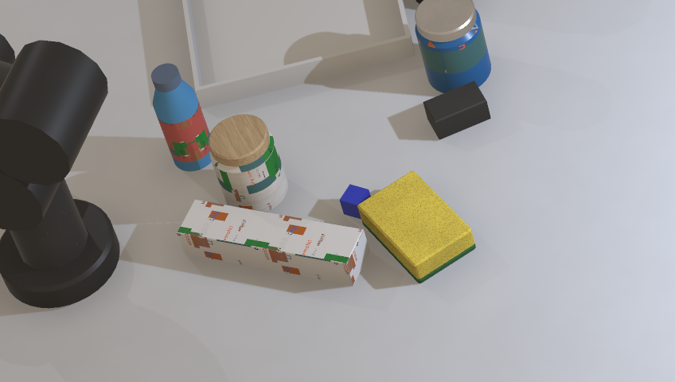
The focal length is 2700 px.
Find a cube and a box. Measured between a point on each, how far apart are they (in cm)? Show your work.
Cube: pixel (353, 200), depth ≈ 283.9 cm
Box: pixel (274, 242), depth ≈ 280.4 cm
Offset across the image ≈ 9.4 cm
Depth offset = 283.9 - 280.4 = 3.5 cm
Straight-line distance = sqrt(offset across the image^2 + depth offset^2) = sqrt(9.4^2 + 3.5^2) = 10.0 cm
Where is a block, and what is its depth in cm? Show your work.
Location: (457, 110)
Edge pixels: (429, 121), (484, 98)
Apparent span = sqrt((484 - 429)^2 + (121 - 98)^2) = 60 px
True span ≈ 6.4 cm
Distance from the camera = focal length * true span / apparent span = 2700 * 6.4 / 60 = 288.0 cm
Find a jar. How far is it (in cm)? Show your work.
Location: (451, 44)
Edge pixels: (420, 50), (483, 35)
Apparent span = sqrt((483 - 420)^2 + (50 - 35)^2) = 65 px
True span ≈ 6.9 cm
Distance from the camera = focal length * true span / apparent span = 2700 * 6.9 / 65 = 286.6 cm
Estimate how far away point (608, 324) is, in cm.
269.0
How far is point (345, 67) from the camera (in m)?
2.991
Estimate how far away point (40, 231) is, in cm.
280.3
